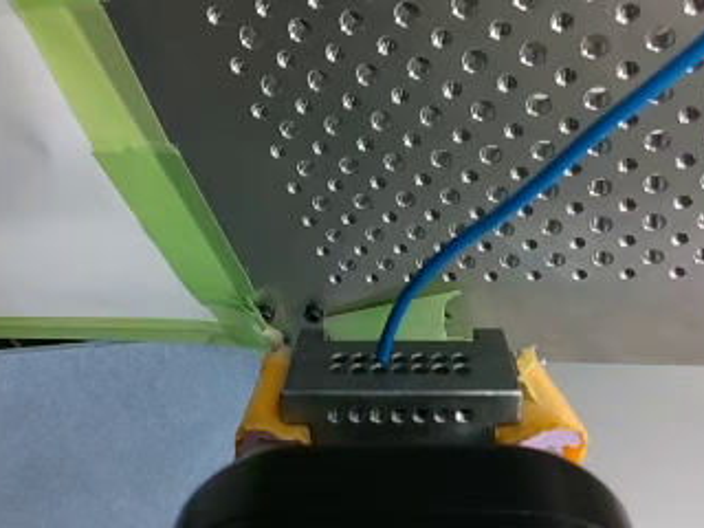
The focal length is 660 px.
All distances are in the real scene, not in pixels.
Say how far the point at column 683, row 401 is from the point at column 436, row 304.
15.0 centimetres
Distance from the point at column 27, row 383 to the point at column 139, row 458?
10.1 centimetres
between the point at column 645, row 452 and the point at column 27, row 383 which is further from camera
the point at column 27, row 383
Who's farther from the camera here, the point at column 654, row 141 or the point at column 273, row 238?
the point at column 273, row 238
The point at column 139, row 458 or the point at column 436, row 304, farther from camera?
the point at column 139, row 458
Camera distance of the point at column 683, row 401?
35.7 centimetres
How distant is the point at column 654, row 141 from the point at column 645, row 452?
23.7 centimetres
